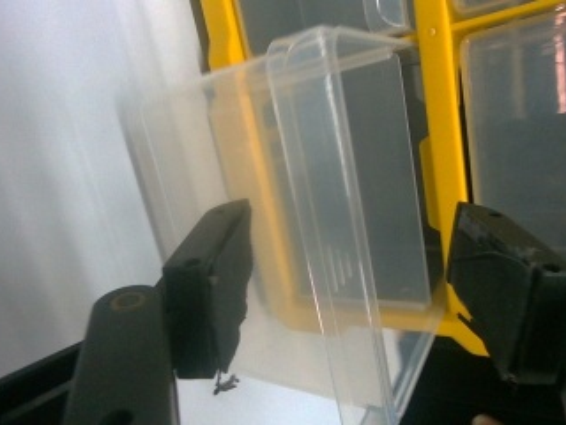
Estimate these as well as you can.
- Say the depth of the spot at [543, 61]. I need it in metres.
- around 0.130 m
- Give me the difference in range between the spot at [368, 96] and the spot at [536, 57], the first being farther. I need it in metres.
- around 0.028 m
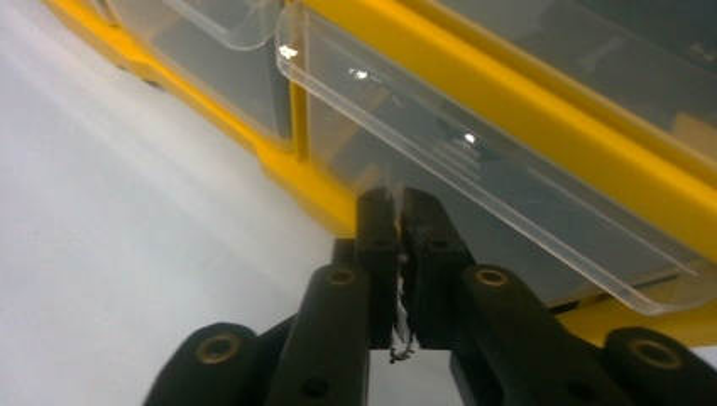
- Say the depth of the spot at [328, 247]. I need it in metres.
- around 0.178 m
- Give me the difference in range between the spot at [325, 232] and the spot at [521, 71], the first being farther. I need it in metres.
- around 0.109 m
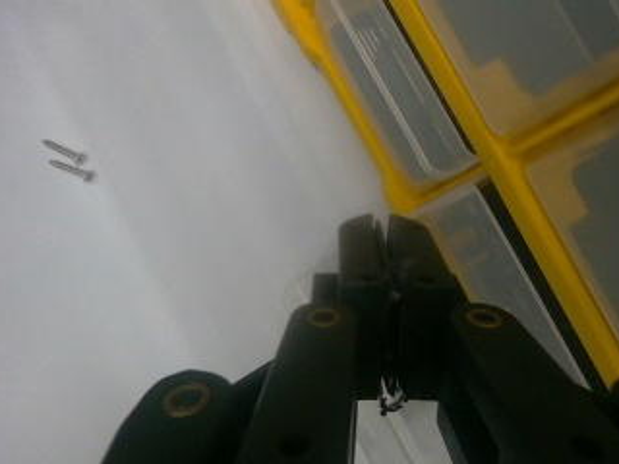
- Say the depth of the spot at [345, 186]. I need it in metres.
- around 0.250 m
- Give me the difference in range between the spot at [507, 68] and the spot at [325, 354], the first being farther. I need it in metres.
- around 0.065 m
